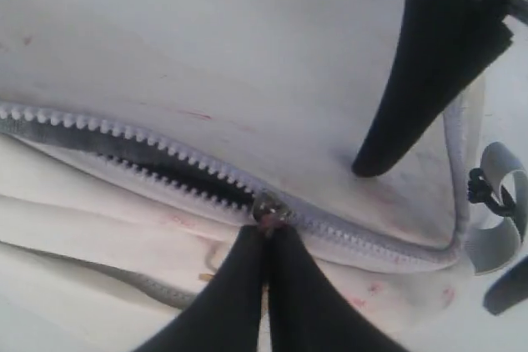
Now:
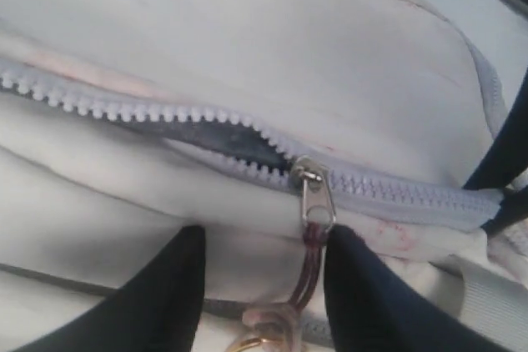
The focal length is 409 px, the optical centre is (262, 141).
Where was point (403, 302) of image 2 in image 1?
on the gripper
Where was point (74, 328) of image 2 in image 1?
on the gripper
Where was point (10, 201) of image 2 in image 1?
out of view
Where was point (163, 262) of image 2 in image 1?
on the gripper
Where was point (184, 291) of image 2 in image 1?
on the gripper
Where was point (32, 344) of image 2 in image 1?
on the gripper
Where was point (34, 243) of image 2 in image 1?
out of view
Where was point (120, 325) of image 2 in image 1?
on the gripper
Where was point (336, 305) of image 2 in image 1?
on the gripper
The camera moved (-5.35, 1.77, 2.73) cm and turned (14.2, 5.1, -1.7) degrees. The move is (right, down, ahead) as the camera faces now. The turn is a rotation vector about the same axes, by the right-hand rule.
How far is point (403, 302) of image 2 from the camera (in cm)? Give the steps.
Same point in image 1: it moves with the camera, so can't triangulate
Depth ≈ 7.9 cm
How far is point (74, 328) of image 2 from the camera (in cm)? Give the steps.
Same point in image 1: it moves with the camera, so can't triangulate
Depth ≈ 6.7 cm
